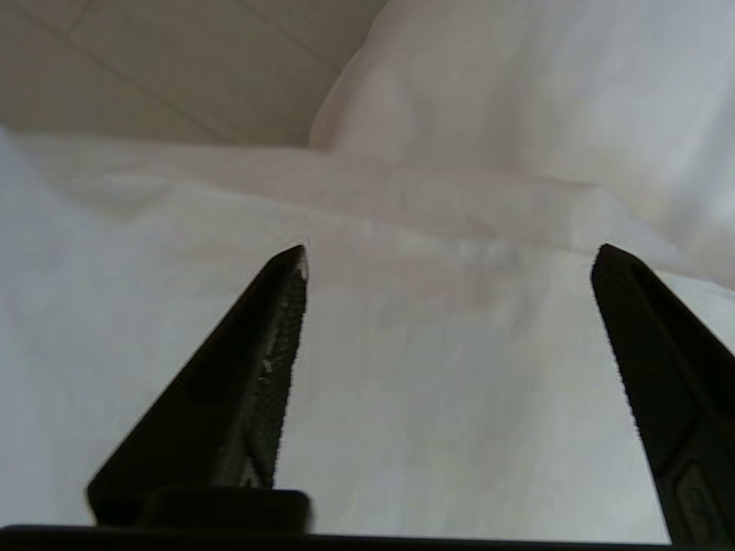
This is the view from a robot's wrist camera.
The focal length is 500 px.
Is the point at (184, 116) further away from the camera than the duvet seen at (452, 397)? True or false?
True.

